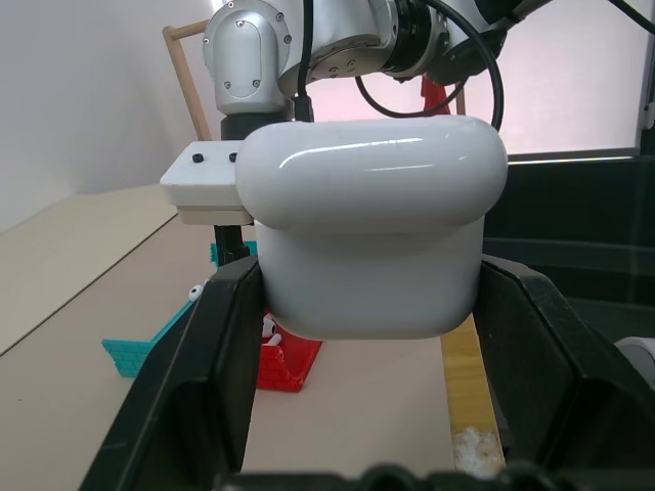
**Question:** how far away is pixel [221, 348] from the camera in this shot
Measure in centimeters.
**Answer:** roughly 6 centimetres

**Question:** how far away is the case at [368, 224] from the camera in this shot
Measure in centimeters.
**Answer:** roughly 8 centimetres

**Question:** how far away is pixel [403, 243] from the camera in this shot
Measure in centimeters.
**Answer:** roughly 8 centimetres

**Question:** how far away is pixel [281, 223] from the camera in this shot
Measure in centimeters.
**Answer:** roughly 8 centimetres

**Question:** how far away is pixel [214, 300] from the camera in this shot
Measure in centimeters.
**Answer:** roughly 7 centimetres

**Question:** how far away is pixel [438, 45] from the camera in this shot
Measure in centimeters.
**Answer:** roughly 30 centimetres

